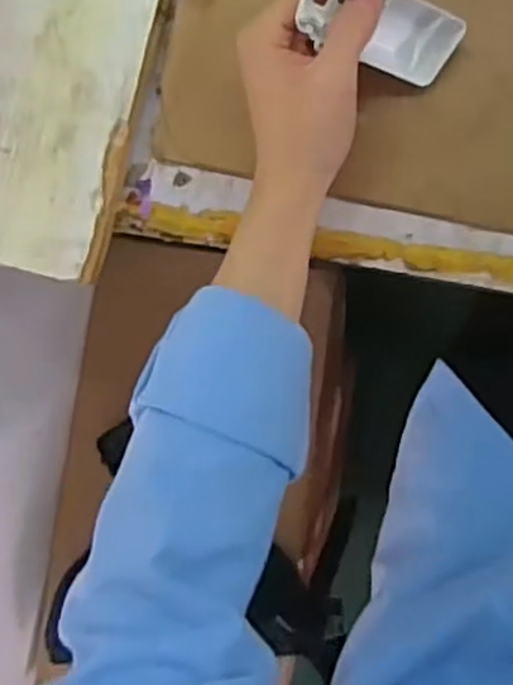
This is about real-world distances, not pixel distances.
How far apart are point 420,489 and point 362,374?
1.983 feet

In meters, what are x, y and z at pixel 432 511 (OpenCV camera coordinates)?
(0.120, 0.108, 0.542)

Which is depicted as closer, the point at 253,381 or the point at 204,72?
the point at 253,381

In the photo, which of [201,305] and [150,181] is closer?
[201,305]

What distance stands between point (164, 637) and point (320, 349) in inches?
20.53

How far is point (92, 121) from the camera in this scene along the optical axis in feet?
1.535

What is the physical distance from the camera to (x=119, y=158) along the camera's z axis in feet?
1.554

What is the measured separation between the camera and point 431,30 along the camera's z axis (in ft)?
1.331

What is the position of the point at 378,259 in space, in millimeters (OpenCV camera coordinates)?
(73, -51, 460)

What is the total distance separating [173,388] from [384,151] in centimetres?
18.0

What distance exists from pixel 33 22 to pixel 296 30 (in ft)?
0.595

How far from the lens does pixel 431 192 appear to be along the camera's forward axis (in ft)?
1.456

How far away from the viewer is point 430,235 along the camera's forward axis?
1.477 ft

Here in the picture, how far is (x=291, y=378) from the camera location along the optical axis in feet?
1.389

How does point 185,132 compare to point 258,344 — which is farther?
point 185,132

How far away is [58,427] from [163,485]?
1.756 ft

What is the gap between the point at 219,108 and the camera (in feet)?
1.547

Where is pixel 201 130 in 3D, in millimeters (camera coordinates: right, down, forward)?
(-34, -132, 474)

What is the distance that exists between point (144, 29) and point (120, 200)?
0.106m

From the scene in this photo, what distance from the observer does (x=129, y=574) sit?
36.6 cm

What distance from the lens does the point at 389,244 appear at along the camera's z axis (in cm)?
45.8
